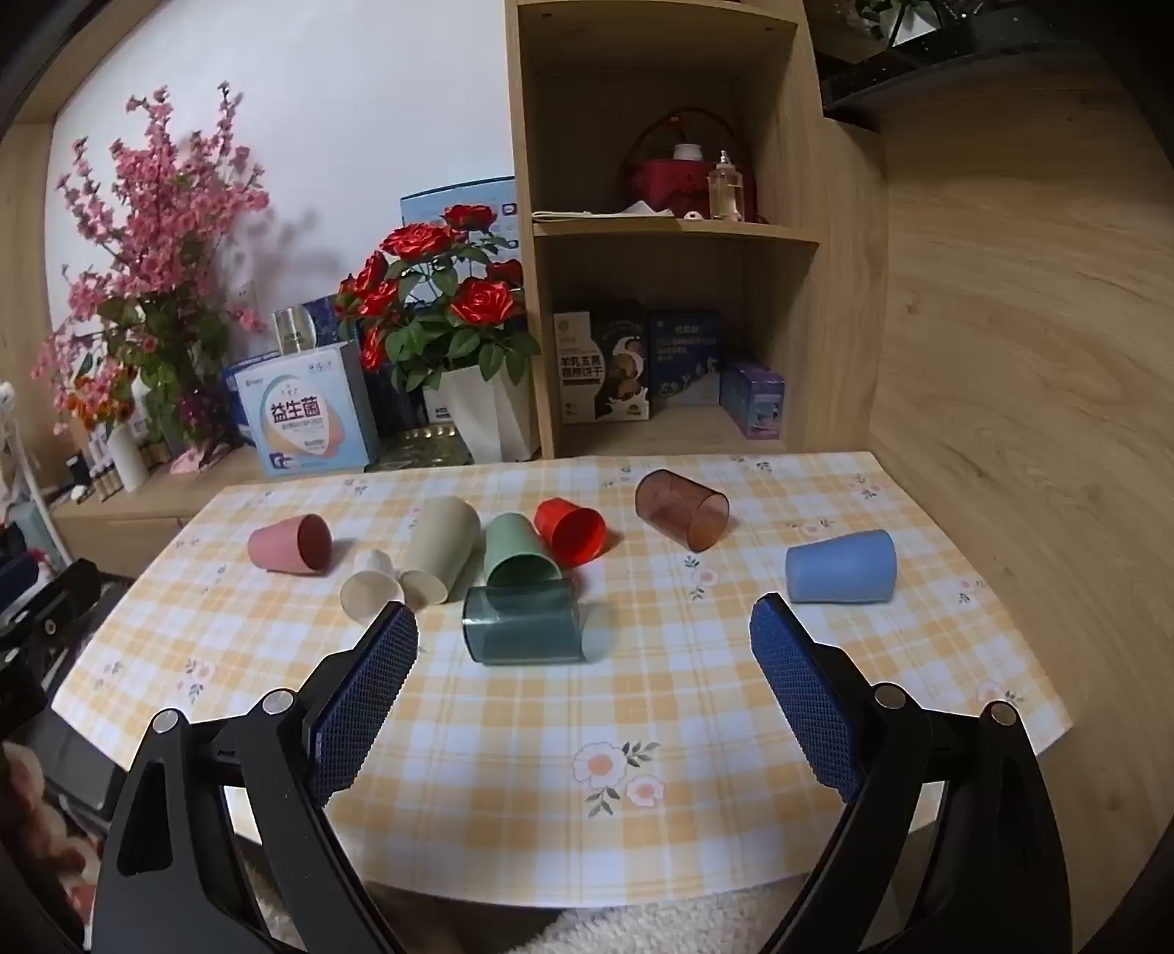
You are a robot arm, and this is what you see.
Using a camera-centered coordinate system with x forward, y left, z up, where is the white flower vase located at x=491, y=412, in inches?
(26.5, 5.2, 4.5)
